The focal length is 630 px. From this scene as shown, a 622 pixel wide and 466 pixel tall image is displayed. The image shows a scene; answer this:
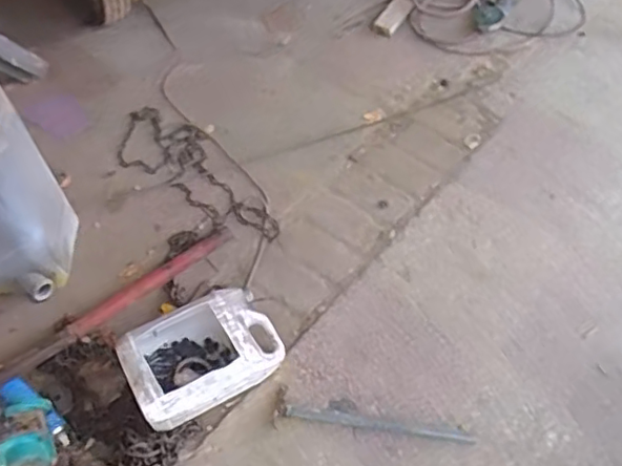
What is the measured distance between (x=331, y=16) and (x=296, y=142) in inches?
23.13

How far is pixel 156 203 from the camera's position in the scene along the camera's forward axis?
1.825m

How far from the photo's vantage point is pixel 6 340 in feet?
5.362

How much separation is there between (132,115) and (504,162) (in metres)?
1.181

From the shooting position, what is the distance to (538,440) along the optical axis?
138.7 centimetres

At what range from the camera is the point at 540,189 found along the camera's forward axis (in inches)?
69.69

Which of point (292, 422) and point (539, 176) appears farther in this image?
point (539, 176)

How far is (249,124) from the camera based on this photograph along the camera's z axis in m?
2.001

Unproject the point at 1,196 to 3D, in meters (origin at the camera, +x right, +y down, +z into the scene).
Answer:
(-0.689, -0.081, 1.410)

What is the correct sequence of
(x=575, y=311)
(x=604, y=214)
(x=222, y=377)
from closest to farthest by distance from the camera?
(x=222, y=377)
(x=575, y=311)
(x=604, y=214)

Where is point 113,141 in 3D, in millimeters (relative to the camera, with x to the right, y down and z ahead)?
(-615, -287, 1977)

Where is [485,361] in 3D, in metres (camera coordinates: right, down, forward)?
(0.410, 0.302, 1.485)

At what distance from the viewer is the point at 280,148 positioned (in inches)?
76.29

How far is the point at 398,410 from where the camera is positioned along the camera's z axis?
1.453 m

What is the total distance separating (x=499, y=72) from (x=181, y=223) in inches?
44.45

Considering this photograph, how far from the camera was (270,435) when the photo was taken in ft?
4.726

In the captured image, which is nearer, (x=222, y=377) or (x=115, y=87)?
(x=222, y=377)

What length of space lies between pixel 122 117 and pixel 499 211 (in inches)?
47.85

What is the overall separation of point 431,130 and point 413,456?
98.2cm

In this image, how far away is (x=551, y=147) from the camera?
6.113 ft

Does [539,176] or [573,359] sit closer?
[573,359]

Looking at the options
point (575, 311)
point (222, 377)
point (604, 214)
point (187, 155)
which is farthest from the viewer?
point (187, 155)

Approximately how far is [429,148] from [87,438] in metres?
1.214
